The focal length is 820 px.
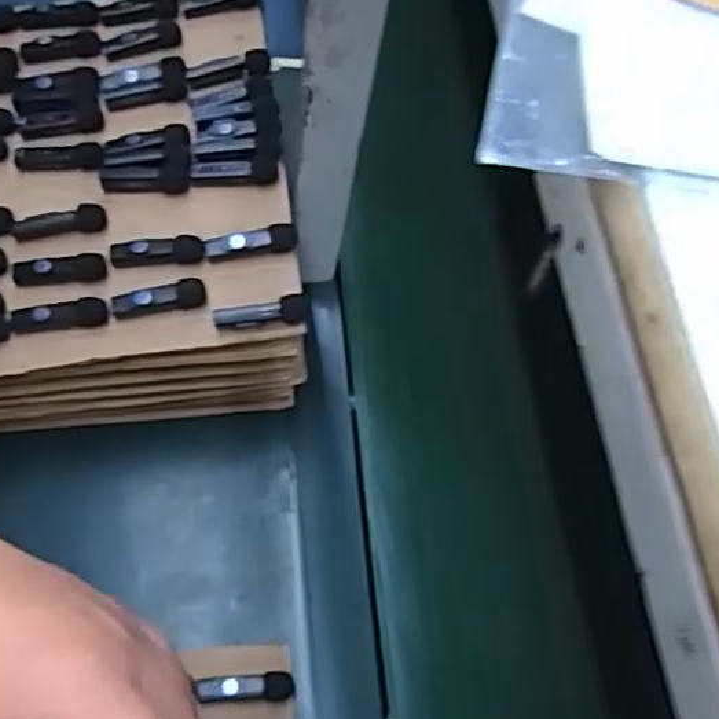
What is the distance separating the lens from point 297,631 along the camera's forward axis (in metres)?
0.578

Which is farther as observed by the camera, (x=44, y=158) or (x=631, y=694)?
(x=44, y=158)

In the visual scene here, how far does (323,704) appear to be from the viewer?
0.564m

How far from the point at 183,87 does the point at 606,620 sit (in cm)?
49.9

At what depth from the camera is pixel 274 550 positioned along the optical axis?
60.4 cm

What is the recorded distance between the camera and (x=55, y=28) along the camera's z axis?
0.669 metres

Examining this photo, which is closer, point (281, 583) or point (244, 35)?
point (281, 583)

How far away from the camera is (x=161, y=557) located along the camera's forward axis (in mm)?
603

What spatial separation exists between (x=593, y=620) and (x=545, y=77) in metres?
0.434

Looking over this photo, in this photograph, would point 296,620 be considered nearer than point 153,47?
Yes

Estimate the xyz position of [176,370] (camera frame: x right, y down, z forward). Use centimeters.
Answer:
(-13.0, 0.8, 57.4)

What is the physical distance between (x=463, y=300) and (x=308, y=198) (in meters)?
0.158

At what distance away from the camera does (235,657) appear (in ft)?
1.859

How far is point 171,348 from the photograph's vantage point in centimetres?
54.9

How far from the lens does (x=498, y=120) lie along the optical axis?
219 mm

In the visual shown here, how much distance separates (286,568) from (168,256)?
0.790 ft

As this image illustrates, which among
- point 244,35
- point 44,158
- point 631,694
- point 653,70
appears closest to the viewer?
point 653,70

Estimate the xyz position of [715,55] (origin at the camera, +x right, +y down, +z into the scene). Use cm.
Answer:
(10.0, -8.5, 23.9)

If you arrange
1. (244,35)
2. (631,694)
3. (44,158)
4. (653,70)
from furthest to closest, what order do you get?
(244,35)
(44,158)
(631,694)
(653,70)

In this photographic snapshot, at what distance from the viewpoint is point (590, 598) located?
56.7 cm

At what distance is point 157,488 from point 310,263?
0.726 ft

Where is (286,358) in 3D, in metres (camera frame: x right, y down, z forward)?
(-0.052, -0.001, 0.578)

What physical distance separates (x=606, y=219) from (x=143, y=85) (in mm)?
514
